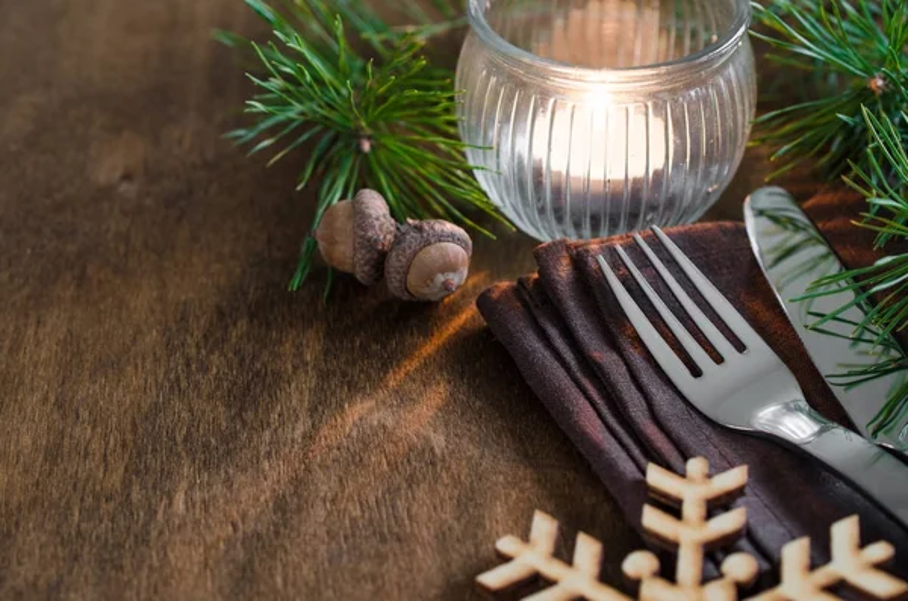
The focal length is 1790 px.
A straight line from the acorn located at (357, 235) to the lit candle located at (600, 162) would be 58 mm long.
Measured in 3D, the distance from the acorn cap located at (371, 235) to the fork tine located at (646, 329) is 68 mm.
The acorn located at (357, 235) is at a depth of 409 mm.
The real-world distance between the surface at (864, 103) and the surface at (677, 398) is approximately 105 mm.
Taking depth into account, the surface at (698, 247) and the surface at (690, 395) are 49 mm apart.
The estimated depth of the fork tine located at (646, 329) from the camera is 386 mm.
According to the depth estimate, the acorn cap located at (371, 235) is 408 mm from the camera.
